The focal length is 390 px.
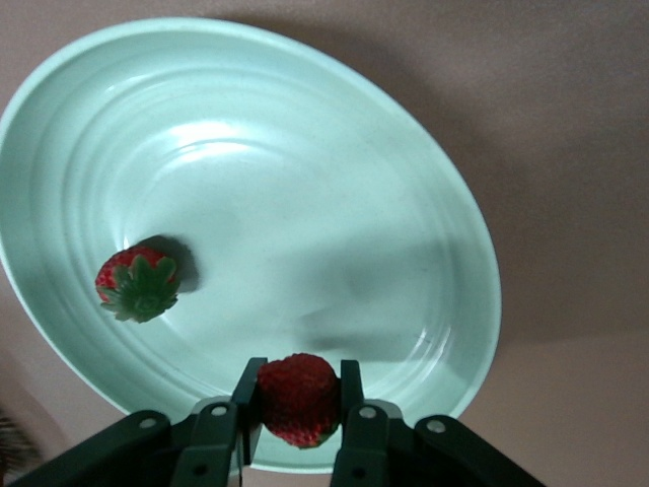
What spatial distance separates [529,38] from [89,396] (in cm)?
29.4

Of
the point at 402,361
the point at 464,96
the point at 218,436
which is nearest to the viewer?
the point at 218,436

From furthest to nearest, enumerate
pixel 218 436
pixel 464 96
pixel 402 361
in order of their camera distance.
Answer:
1. pixel 402 361
2. pixel 464 96
3. pixel 218 436

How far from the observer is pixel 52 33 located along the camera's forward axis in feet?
0.456

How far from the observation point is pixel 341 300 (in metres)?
0.164

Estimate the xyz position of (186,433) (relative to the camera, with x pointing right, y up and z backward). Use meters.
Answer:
(-0.041, -0.054, -0.113)

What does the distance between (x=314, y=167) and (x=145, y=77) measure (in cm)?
6.3

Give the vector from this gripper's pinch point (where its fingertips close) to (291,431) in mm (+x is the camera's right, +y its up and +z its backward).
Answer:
(-2, -2, 27)

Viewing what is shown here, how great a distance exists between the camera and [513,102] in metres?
0.121

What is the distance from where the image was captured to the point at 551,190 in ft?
0.429

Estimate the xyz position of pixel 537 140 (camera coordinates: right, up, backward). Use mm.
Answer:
(67, 34, -124)

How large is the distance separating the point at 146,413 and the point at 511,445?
6.77 inches

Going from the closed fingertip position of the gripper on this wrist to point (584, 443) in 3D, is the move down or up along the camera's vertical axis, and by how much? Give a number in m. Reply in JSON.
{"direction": "down", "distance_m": 0.029}

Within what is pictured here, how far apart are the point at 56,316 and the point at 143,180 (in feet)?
0.271

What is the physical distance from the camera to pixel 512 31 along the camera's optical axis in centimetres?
11.2

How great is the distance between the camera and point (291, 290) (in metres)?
0.168

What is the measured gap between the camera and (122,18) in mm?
132

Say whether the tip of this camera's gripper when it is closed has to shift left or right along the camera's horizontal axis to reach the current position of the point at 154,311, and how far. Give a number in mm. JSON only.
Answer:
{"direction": "left", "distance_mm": 59}

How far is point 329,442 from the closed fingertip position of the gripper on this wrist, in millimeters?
46

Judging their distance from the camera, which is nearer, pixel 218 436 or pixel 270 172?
pixel 218 436

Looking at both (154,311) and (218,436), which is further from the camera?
(154,311)

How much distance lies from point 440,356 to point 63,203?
167 millimetres

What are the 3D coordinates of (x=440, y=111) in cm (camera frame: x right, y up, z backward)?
(3.6, 4.4, -12.6)

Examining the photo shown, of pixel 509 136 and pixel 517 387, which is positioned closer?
pixel 509 136

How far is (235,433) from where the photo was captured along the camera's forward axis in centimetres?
10.5

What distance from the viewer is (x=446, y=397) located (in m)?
0.155

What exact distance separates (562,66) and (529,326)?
9.6cm
